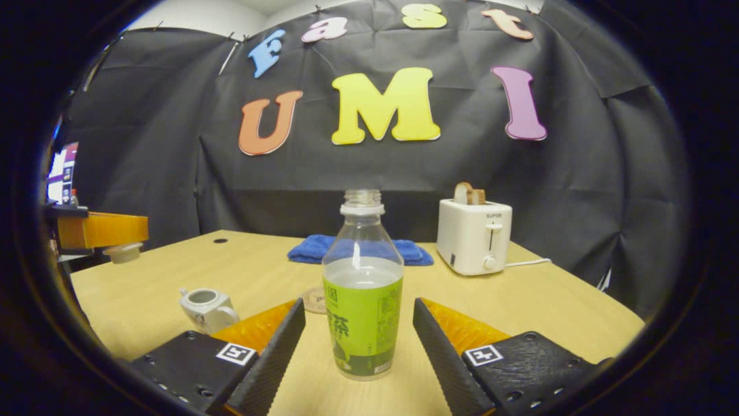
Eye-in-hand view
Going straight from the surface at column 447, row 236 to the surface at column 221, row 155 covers 41.8 in.
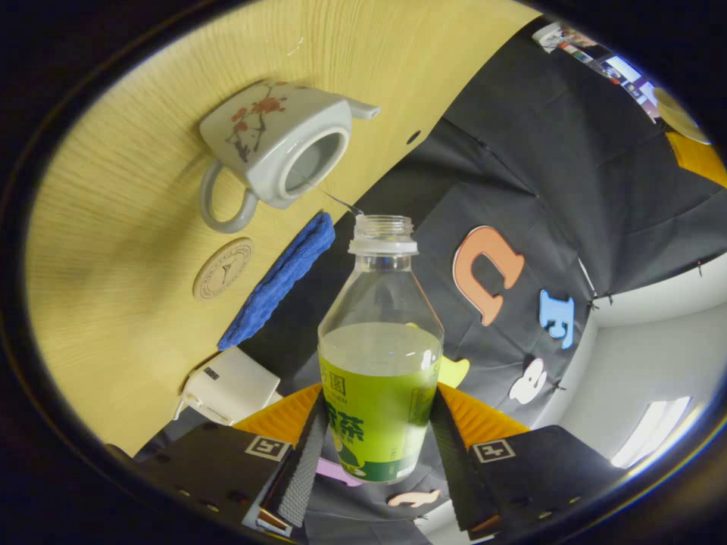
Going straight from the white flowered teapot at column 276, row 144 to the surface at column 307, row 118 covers 0.7 in.
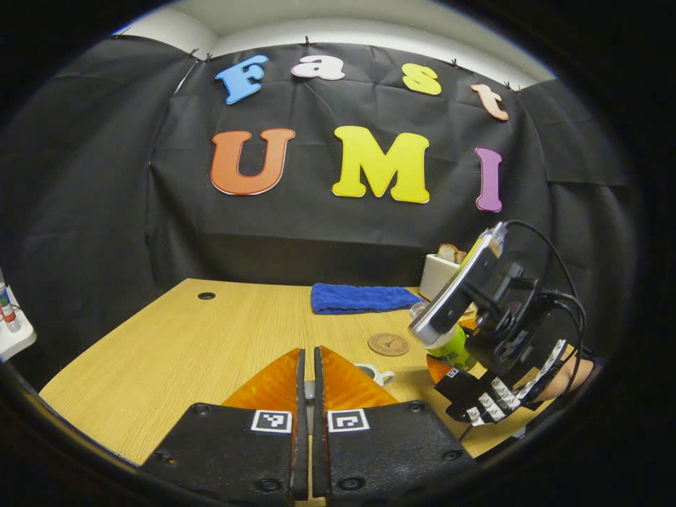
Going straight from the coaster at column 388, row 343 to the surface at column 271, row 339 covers 9.3 in.
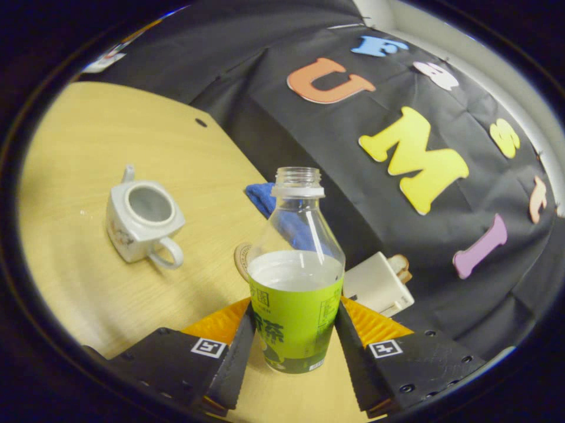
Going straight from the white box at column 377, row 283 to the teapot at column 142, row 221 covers 18.8 in.
